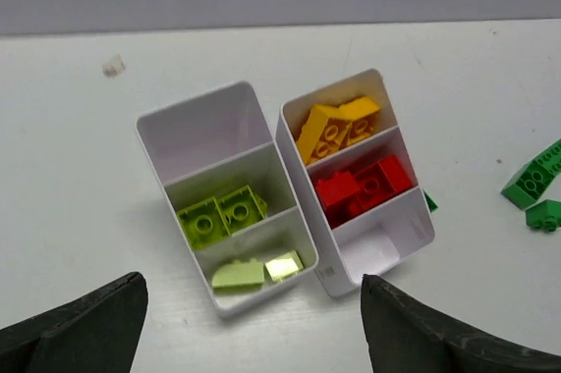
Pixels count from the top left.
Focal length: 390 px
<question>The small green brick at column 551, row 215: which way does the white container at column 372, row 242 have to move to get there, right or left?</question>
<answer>Right</answer>
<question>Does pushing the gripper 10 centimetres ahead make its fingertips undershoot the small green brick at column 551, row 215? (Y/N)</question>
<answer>Y</answer>
